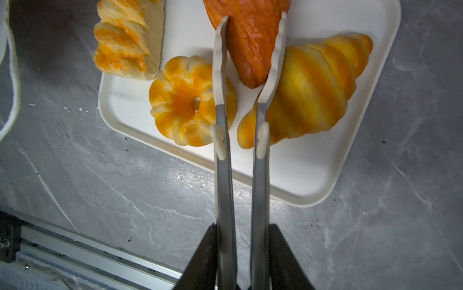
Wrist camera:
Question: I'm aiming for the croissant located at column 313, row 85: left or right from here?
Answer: Right, as far as I can tell.

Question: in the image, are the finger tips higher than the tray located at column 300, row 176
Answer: No.

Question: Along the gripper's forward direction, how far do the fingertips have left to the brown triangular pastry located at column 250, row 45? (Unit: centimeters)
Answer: About 10.1 centimeters.

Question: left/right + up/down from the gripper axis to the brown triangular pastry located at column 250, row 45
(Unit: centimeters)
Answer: The gripper should go 0.9 centimeters to the right and 9.2 centimeters up.

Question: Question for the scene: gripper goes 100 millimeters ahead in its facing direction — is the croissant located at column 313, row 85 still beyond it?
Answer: No.

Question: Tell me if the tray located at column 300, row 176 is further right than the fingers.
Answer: Yes.

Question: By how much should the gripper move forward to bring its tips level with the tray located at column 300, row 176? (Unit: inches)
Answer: 3.4 inches along the approach axis.

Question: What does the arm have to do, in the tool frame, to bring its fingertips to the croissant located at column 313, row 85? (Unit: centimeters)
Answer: The TCP reaches the croissant located at column 313, row 85 after a tool-frame translation of 6.0 centimeters to the right, 6.5 centimeters up and 7.6 centimeters forward.

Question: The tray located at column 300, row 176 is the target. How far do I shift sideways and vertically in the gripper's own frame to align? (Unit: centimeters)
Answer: In gripper coordinates, pointing the fingers straight at the tray located at column 300, row 176 calls for a shift of 6.9 centimeters to the right and 3.2 centimeters down.

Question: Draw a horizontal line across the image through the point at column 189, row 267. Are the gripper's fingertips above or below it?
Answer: The gripper's fingertips appear above the point at column 189, row 267 in the image.

